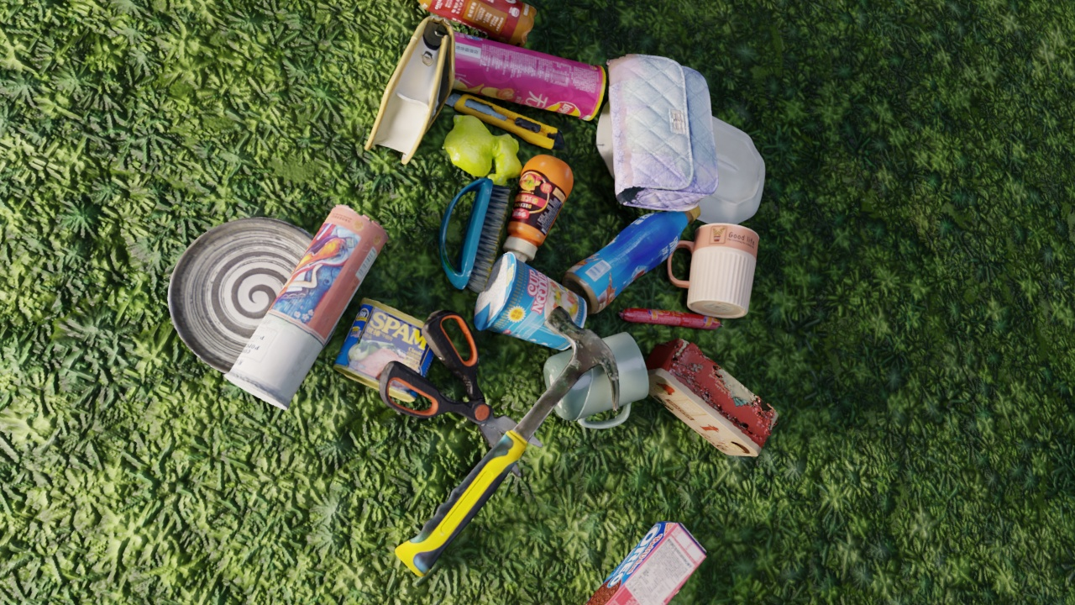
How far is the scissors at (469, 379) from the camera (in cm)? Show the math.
Edge pixels: (392, 361), (489, 448)
Physical size across the view ≈ 14.6 cm
Size in pixels = sqrt((489 - 392)^2 + (448 - 361)^2) = 130 px
Focal length ≈ 770 px
Depth = focal length * physical size / size in pixels = 770 * 14.6 / 130 = 86.5 cm
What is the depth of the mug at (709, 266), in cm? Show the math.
Edge pixels: (714, 223), (714, 317)
Physical size across the view ≈ 12.5 cm
Size in pixels = 317 - 223 = 94 px
Depth = focal length * physical size / size in pixels = 770 * 12.5 / 94 = 102.4 cm
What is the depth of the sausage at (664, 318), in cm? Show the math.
Edge pixels: (619, 313), (721, 323)
Physical size across the view ≈ 13.5 cm
Size in pixels = sqrt((721 - 619)^2 + (323 - 313)^2) = 102 px
Depth = focal length * physical size / size in pixels = 770 * 13.5 / 102 = 101.9 cm
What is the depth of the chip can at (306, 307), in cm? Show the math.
Edge pixels: (365, 215), (255, 396)
Physical size across the view ≈ 22.3 cm
Size in pixels = sqrt((365 - 255)^2 + (396 - 215)^2) = 212 px
Depth = focal length * physical size / size in pixels = 770 * 22.3 / 212 = 81.0 cm
